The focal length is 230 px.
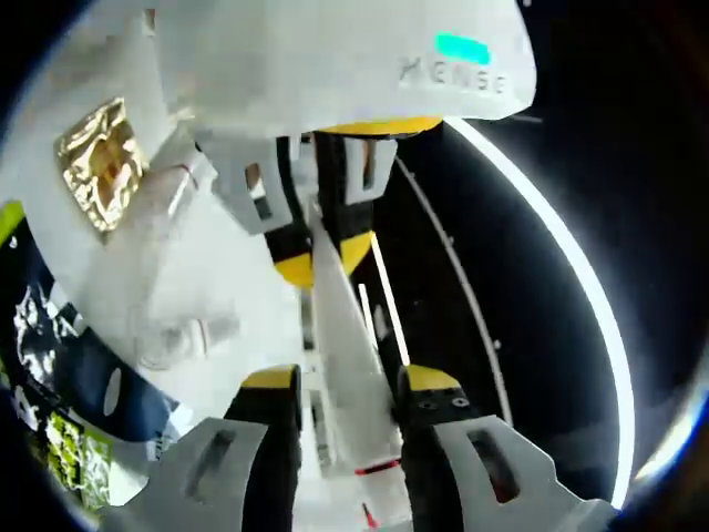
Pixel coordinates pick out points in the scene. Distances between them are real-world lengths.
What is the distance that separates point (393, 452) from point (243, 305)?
0.29 metres

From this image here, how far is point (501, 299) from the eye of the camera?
90.70 inches

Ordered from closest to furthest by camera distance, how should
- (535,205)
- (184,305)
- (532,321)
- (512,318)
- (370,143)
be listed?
(370,143) < (184,305) < (535,205) < (532,321) < (512,318)

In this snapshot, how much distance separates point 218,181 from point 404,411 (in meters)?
0.12

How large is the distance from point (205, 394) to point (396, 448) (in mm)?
166

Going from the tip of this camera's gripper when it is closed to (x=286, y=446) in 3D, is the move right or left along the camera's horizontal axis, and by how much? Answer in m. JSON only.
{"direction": "left", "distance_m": 0.033}

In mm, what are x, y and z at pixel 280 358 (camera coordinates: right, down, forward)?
(-177, 221, 527)

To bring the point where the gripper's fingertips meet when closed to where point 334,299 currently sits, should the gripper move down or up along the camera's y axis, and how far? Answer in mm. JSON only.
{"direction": "up", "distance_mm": 39}

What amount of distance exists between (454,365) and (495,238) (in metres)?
1.84

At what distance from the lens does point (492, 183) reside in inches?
94.54

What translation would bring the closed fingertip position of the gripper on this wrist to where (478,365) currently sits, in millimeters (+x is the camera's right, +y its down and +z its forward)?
(1579, 1186, 2392)

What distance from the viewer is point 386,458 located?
0.251ft

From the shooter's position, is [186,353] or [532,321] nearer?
[186,353]

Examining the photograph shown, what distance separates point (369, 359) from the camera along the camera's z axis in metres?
0.10

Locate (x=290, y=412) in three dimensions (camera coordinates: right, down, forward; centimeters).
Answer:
(-2.2, 5.0, 6.8)

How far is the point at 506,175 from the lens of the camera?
1.74m

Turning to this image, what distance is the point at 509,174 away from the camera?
171.0 cm

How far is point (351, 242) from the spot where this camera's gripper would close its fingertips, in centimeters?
7.4

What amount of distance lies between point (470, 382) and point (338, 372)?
10.814 ft

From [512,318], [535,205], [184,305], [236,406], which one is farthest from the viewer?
[512,318]

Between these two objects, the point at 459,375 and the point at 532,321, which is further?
the point at 459,375

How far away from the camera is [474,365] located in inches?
101.53

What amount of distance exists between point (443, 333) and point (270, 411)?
3.66 m

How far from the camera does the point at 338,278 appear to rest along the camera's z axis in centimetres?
12.4

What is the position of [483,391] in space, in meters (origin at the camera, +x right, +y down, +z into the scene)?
(1.636, 1.556, 2.332)

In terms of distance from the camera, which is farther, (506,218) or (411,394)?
(506,218)

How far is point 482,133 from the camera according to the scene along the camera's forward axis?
2.02 m
